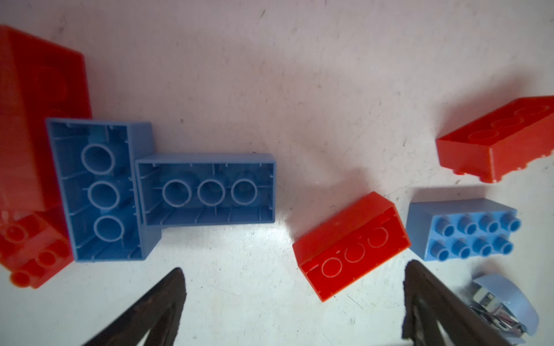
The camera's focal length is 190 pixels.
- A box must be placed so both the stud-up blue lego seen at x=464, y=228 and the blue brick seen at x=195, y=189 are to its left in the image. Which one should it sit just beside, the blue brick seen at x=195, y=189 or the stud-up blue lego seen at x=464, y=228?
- The stud-up blue lego
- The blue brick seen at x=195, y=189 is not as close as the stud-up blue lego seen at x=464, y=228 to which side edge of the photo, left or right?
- Right
